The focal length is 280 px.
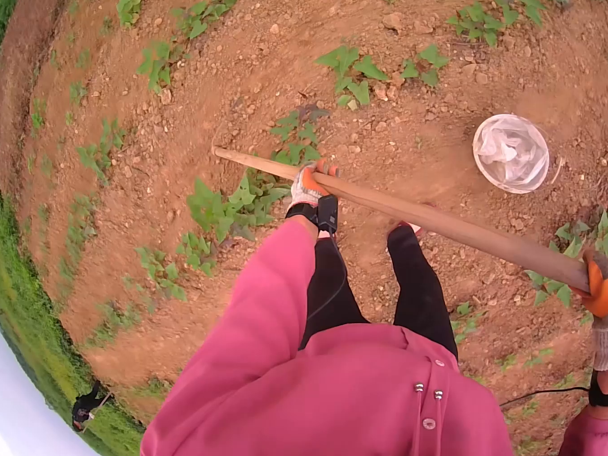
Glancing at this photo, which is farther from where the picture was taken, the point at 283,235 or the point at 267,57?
the point at 267,57

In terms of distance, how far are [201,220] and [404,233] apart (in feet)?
2.53

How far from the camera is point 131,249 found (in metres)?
1.61

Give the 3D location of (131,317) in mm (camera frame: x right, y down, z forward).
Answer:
(-1311, 675, 1705)

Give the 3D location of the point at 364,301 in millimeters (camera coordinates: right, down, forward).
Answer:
(259, 323, 1163)

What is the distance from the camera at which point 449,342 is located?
1.694 ft

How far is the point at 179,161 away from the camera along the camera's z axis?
1.27m

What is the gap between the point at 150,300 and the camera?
155.4 centimetres

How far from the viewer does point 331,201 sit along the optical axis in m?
0.49

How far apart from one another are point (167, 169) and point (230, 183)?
439 millimetres

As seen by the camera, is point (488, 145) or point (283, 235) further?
point (488, 145)

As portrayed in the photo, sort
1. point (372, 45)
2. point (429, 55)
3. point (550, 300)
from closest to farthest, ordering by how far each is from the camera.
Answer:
point (429, 55) → point (372, 45) → point (550, 300)

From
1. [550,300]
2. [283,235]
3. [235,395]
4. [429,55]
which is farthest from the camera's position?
[550,300]

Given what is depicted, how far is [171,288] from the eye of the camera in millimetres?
1240

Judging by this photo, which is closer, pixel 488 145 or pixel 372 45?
pixel 488 145

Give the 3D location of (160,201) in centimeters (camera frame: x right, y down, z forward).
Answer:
(-82.0, -14.1, 140.8)

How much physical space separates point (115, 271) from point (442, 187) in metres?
2.24

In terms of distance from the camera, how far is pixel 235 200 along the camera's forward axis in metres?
0.96

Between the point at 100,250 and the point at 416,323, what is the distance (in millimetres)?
2107

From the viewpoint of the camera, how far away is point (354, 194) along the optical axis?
0.47 metres

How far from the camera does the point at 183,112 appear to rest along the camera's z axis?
1.12 meters

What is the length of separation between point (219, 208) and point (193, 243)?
0.860 feet

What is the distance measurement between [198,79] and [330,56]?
61.4 centimetres
